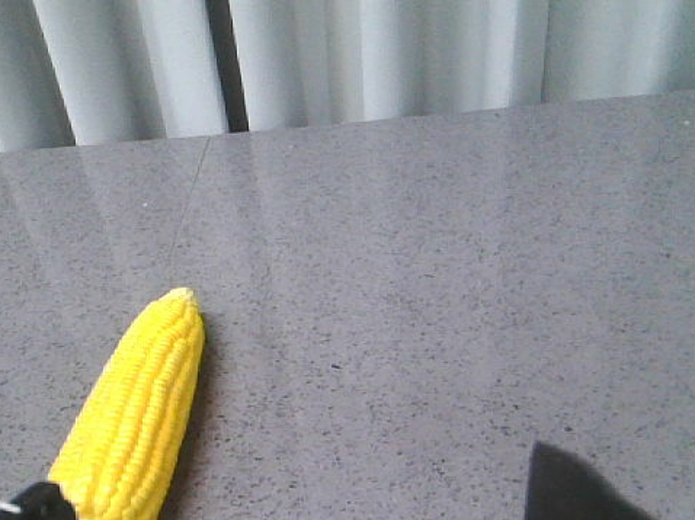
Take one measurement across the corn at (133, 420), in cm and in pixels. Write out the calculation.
True size ~ 4.8 cm
Opposite edges: (89, 397), (179, 445)
Apparent size = sqrt((179 - 89)**2 + (445 - 397)**2) = 102 px
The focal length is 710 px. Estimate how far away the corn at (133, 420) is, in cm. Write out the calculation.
Depth = focal length * true size / apparent size = 710 * 4.8 / 102 = 33.4 cm
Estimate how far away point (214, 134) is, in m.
0.713
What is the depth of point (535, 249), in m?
0.479
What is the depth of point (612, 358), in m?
0.387
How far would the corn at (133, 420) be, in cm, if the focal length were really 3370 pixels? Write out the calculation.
Depth = focal length * true size / apparent size = 3370 * 4.8 / 102 = 158.6 cm
